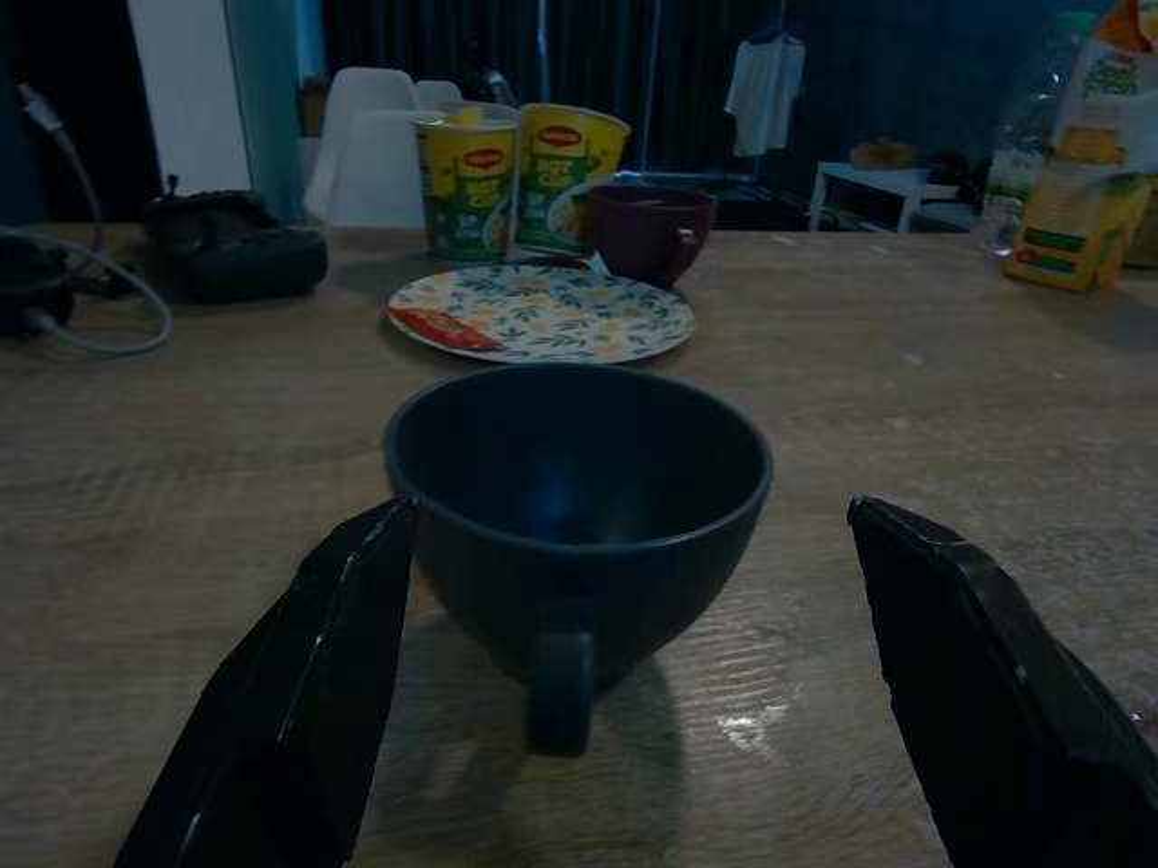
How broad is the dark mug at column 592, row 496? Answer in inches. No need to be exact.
4 in
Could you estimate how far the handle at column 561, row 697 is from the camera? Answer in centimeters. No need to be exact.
13 cm
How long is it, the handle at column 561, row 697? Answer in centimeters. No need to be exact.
3 cm
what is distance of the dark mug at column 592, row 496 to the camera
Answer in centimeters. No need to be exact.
23 cm
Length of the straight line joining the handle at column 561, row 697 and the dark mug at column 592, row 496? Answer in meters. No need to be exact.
0.10 m
